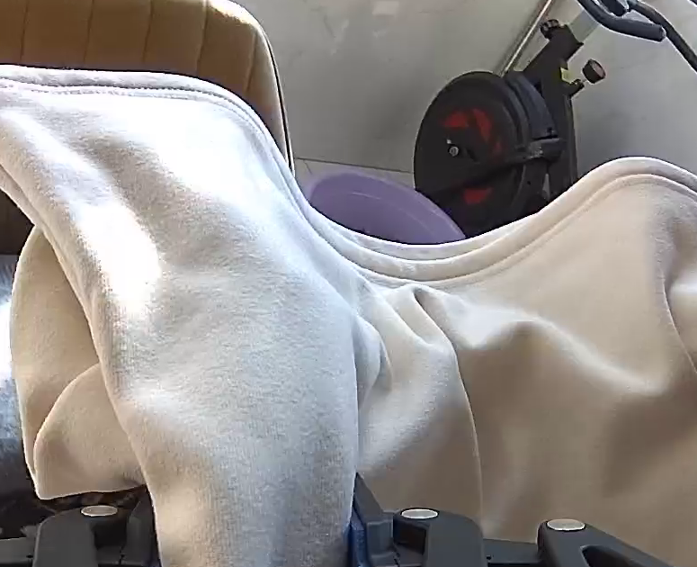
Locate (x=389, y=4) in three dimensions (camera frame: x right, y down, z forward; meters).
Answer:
(0.129, -0.758, 1.725)

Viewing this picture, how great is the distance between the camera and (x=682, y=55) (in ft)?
5.124

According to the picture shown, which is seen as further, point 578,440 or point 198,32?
point 198,32

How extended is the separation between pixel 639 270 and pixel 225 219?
0.495 feet

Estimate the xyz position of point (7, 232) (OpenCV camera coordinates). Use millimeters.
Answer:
(-295, -48, 532)

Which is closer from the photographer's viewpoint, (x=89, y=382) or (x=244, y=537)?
(x=244, y=537)

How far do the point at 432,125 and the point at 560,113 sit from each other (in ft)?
1.459

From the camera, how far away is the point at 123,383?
120 millimetres

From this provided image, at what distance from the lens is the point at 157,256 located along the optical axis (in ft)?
0.459

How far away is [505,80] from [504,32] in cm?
37.4

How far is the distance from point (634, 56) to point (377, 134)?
2.691ft

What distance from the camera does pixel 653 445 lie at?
0.627ft

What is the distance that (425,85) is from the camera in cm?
197.0

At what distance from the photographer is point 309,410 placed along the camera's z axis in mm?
126

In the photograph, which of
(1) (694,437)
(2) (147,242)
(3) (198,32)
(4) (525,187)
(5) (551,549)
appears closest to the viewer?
(5) (551,549)

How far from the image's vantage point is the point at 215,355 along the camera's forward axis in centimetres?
12.7

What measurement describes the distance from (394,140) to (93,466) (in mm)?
2018

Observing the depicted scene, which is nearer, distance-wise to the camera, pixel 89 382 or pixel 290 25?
pixel 89 382

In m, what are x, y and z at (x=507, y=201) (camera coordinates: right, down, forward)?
(0.403, -0.208, 1.653)

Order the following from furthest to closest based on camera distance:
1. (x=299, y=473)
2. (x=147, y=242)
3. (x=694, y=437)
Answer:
(x=694, y=437)
(x=147, y=242)
(x=299, y=473)

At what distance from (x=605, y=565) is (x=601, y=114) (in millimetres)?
1918

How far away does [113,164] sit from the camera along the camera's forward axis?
153 millimetres

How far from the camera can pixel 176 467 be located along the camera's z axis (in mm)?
111
